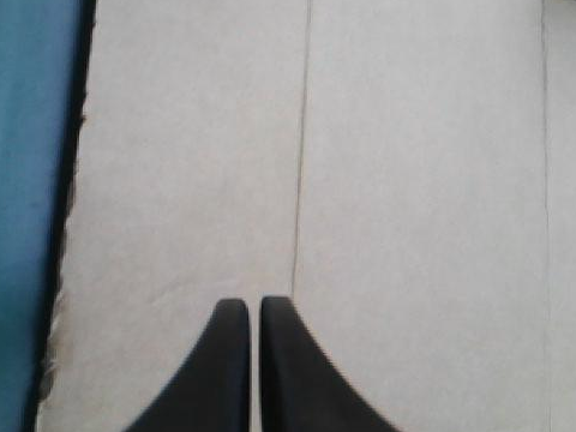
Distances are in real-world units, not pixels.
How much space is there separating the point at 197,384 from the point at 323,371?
0.73 inches

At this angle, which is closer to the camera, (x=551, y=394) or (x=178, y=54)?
(x=178, y=54)

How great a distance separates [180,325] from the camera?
24.0 centimetres

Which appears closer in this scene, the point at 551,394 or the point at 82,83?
the point at 82,83

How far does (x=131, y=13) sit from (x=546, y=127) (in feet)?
0.939

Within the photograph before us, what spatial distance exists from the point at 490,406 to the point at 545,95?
8.05 inches

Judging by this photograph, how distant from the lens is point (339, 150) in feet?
0.975

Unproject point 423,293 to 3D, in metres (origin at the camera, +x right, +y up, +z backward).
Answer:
(0.071, -0.041, -0.322)

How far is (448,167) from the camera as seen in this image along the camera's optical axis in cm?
34.3

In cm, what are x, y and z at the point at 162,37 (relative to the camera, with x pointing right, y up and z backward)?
(-5.3, 7.6, -24.6)

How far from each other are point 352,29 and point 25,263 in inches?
7.87

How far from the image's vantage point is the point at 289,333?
10.1cm

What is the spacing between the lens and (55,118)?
0.713ft

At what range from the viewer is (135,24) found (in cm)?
24.0

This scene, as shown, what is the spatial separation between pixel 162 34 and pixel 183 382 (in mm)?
194

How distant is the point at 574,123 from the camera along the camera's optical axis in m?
0.422

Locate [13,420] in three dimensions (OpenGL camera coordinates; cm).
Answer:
(-9.3, -7.0, -20.2)

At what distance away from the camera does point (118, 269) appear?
0.227 m

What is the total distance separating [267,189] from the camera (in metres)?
0.270

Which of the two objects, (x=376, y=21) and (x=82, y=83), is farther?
(x=376, y=21)

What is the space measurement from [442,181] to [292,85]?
0.360ft
